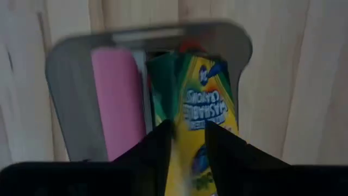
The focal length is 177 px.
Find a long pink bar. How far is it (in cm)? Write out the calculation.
Location: (117, 103)
Edge pixels: (99, 105), (143, 98)
Size in pixels = sqrt((143 - 99)**2 + (105 - 98)**2) = 45 px
True size ~ 2.9 cm
Depth = focal length * true size / size in pixels = 177 * 2.9 / 45 = 11.4 cm
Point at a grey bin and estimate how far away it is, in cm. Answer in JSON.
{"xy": [71, 49], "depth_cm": 18.9}
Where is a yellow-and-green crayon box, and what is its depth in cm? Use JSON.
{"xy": [208, 109], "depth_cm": 11.7}
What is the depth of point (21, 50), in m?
0.188
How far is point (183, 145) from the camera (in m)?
0.116
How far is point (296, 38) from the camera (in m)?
0.194
